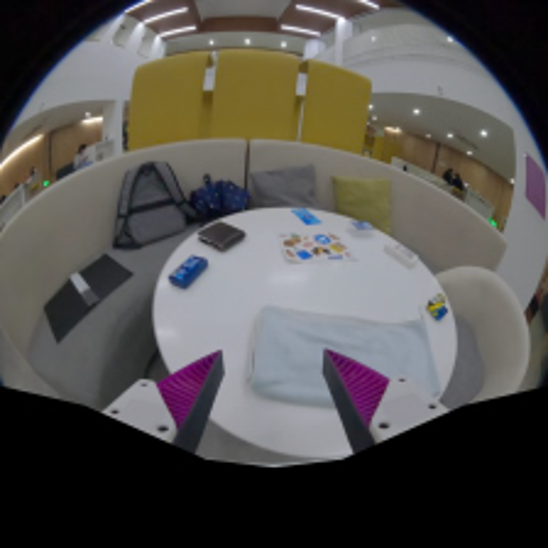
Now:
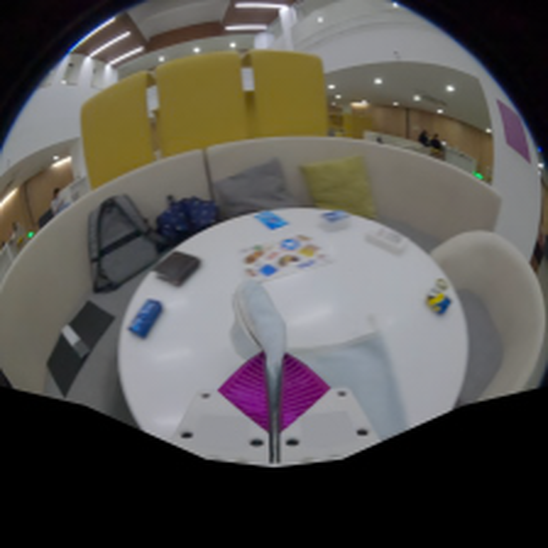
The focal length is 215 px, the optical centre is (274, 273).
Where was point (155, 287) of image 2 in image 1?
[198, 247]
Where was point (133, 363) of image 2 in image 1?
[169, 308]
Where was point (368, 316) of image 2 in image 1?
[382, 306]
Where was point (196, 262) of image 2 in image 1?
[241, 235]
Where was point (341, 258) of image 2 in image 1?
[363, 259]
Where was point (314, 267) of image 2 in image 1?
[341, 261]
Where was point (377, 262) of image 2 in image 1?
[392, 269]
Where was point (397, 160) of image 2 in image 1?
[420, 190]
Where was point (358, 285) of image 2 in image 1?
[376, 282]
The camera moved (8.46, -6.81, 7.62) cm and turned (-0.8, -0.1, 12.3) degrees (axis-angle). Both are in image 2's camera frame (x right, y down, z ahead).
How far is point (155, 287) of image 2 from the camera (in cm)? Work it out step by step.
Same point in image 1: (198, 247)
Lens distortion: too large to triangulate
Depth ≈ 49.5 cm
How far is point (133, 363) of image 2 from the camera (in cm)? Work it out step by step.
Same point in image 1: (169, 308)
Lens distortion: too large to triangulate
Depth ≈ 32.5 cm
